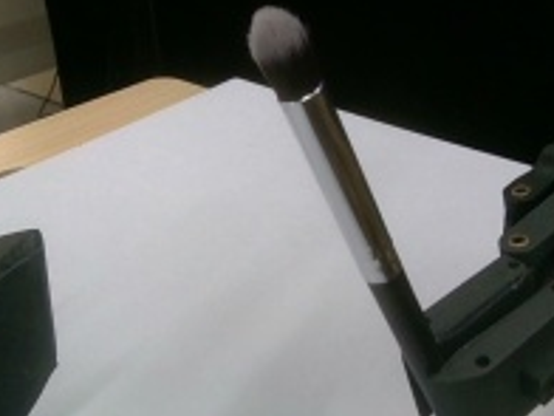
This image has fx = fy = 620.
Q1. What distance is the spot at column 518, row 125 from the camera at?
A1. about 977 mm

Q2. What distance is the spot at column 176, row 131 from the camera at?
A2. about 511 mm

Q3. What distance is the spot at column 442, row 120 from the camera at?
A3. about 1060 mm

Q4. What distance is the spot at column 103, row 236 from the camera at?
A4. about 379 mm

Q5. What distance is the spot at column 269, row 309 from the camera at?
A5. about 331 mm

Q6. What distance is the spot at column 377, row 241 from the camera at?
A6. about 109 mm

